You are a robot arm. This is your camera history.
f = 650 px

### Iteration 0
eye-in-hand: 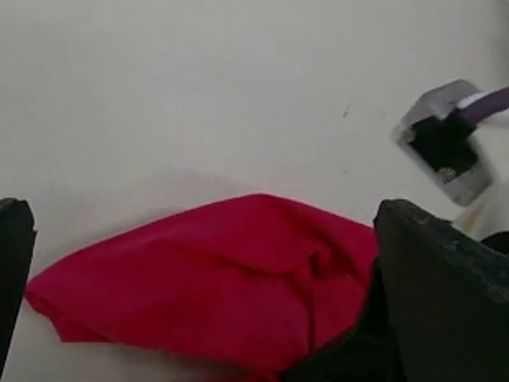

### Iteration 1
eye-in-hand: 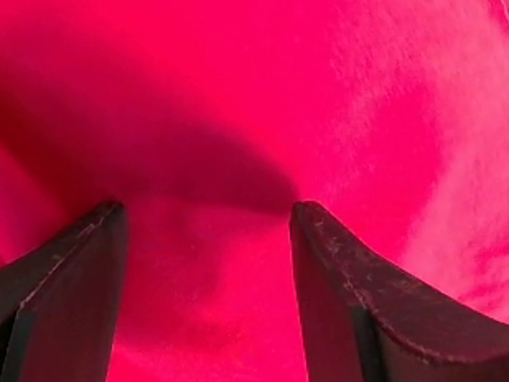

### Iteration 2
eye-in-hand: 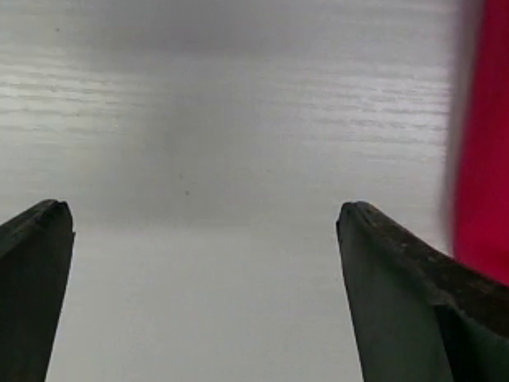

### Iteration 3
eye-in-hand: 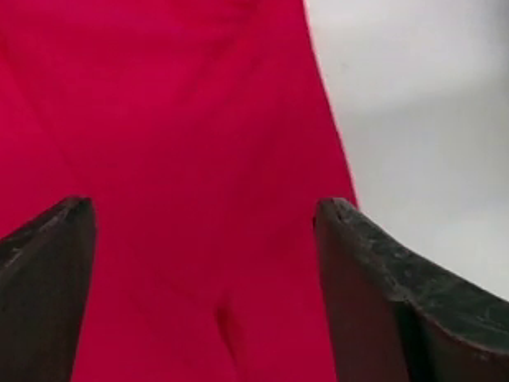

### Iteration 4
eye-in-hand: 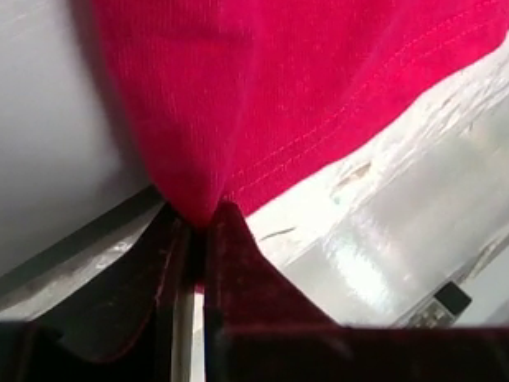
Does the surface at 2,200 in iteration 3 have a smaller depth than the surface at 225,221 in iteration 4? no
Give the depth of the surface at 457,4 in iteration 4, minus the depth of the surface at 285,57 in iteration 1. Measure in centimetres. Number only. 5.0
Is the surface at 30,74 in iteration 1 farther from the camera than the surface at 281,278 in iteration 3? no
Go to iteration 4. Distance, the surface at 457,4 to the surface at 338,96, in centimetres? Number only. 5.2
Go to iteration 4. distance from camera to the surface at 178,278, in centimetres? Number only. 9.7
